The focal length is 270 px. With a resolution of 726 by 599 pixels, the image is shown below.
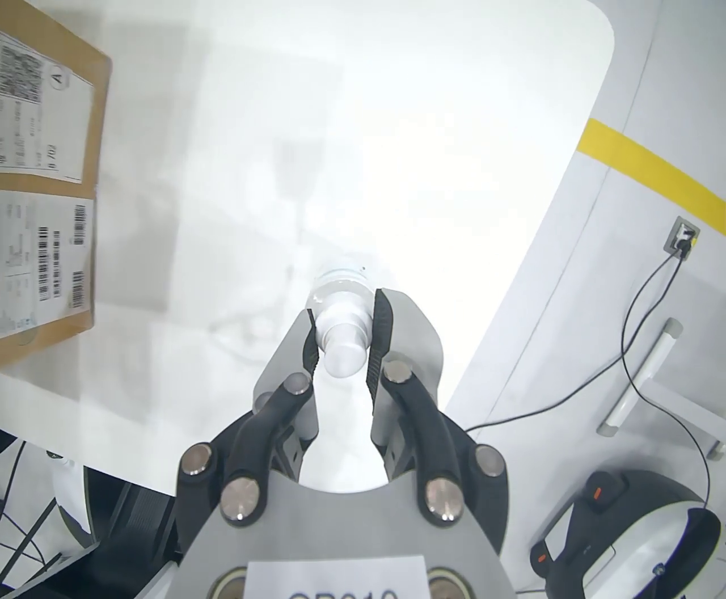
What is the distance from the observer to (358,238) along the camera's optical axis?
0.230 metres

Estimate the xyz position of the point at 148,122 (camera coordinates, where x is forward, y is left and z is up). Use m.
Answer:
(0.202, 0.162, 0.139)

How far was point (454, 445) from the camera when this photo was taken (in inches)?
2.96

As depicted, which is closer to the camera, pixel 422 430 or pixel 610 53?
pixel 422 430

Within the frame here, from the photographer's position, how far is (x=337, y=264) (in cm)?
23.6

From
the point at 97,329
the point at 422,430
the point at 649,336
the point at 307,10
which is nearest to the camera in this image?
the point at 422,430

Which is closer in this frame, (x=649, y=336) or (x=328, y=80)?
(x=328, y=80)

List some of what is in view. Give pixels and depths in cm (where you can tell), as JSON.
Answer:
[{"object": "floor socket", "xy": [683, 235]}, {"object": "small bottle", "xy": [338, 345], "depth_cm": 10.2}]

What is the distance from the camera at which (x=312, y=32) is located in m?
0.188

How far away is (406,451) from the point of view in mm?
76

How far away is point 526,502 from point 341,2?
1.540 meters

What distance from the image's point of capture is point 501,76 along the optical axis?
0.642 ft

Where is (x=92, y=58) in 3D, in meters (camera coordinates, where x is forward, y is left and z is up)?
(0.173, 0.191, 0.176)

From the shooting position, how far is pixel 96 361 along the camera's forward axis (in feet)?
0.840

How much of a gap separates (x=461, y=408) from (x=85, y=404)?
3.333 feet

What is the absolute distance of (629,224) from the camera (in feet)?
2.773

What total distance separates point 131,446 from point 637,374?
1.434 m

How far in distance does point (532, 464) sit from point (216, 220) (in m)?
1.338
